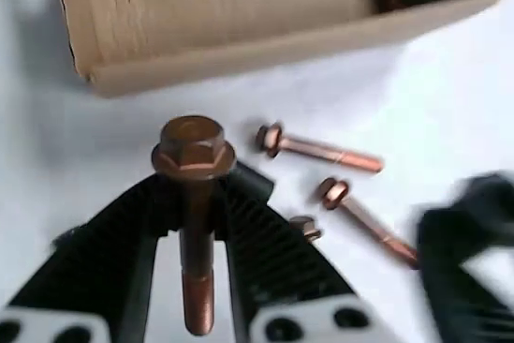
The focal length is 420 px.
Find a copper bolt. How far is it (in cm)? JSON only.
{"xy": [331, 193], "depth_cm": 23.6}
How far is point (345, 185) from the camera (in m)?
0.237
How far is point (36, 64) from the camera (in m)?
0.226
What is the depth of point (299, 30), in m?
0.246
